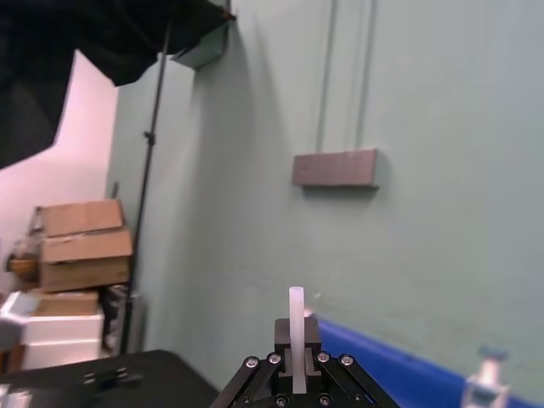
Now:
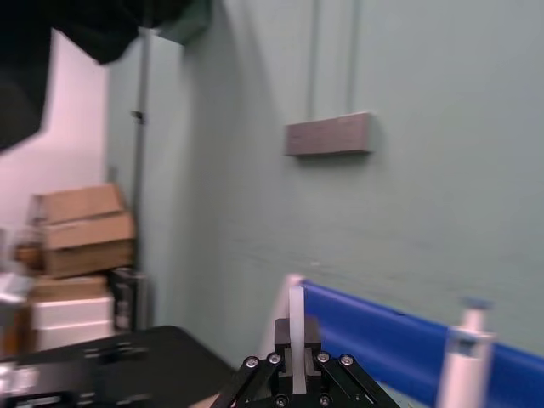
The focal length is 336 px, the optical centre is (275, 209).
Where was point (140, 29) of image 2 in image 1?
[159, 55]
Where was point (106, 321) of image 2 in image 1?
[94, 340]
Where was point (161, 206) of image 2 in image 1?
[162, 226]
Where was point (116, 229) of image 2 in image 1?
[114, 245]
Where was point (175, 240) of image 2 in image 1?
[173, 261]
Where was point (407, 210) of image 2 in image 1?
[412, 247]
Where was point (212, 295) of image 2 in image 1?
[207, 320]
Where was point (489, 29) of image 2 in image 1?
[497, 78]
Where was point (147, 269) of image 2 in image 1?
[142, 287]
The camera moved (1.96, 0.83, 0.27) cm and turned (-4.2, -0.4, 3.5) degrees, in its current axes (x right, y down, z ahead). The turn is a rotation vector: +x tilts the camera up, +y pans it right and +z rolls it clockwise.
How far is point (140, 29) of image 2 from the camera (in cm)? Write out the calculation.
Match in image 1: (159, 55)
Lens distortion: small
With the camera's turn undone = (159, 55) rotated by (4.2, 0.4, -3.5) degrees = (147, 32)
Disparity in x = 147 - 140 = 7 px, too small to triangulate
Depth ≈ 120.1 cm
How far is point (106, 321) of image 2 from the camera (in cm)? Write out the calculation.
Match in image 1: (94, 340)
Lens distortion: small
With the camera's turn undone = (94, 340) rotated by (4.2, 0.4, -3.5) degrees = (109, 322)
Disparity in x = 109 - 106 = 3 px, too small to triangulate
Depth ≈ 162.9 cm
